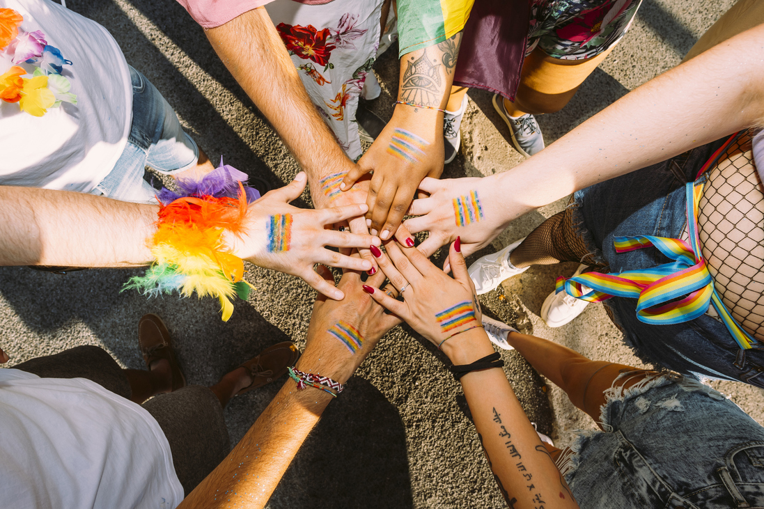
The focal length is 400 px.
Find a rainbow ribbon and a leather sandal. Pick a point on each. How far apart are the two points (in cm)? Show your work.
Rainbow ribbon: pixel (664, 276), depth ≈ 55.7 cm
Leather sandal: pixel (159, 346), depth ≈ 97.3 cm
Gap across the image ≈ 94.5 cm
Depth gap = 97.3 - 55.7 = 41.6 cm
Total distance = √(gap across the image² + depth gap²) = √(94.5² + 41.6²) = 103.3 cm
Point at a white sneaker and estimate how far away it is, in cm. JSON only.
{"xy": [562, 306], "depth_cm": 95.0}
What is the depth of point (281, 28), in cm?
72.2
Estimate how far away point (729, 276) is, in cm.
51.9
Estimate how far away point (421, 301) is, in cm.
71.9
